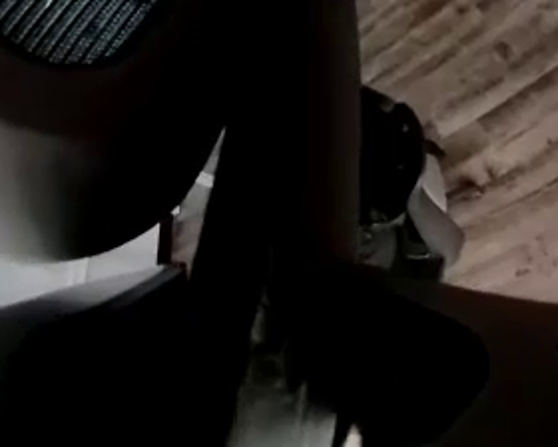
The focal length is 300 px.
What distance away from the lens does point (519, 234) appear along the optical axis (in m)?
0.765

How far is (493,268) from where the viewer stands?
0.808 meters

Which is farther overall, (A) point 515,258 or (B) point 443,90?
(B) point 443,90

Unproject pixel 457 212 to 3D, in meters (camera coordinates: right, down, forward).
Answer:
(0.554, -0.008, 0.898)

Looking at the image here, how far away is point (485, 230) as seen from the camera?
2.738 feet

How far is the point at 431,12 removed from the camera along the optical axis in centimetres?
97.5

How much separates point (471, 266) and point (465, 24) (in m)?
0.857

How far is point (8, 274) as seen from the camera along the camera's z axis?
1.314 metres

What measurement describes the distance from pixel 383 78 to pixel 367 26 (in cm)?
33.6

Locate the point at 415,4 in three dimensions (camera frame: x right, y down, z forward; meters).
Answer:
(0.634, -0.902, 1.028)

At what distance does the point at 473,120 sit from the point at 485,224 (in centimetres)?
33.6

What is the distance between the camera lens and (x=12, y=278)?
132.4 cm

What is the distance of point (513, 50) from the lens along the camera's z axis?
0.765 meters

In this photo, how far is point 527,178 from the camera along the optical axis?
755 mm

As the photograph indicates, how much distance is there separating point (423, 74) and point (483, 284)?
29.82 inches
